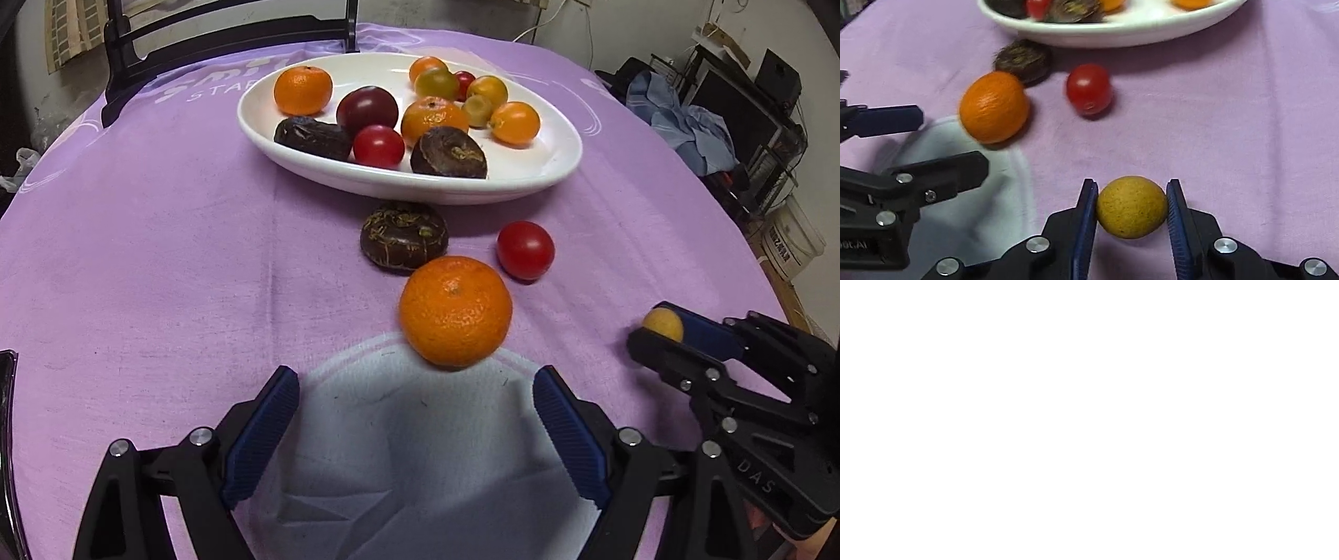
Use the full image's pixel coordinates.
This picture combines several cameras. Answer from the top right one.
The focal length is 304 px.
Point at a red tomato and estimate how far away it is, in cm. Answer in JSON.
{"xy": [1088, 89], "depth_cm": 16.6}
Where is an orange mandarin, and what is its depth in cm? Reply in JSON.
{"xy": [993, 108], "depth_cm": 15.4}
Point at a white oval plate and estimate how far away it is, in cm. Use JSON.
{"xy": [1145, 33], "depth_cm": 17.4}
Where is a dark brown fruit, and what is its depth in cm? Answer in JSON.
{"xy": [1021, 61], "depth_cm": 19.1}
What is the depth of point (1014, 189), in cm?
15.0
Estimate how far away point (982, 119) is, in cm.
15.2
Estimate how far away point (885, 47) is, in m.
0.278
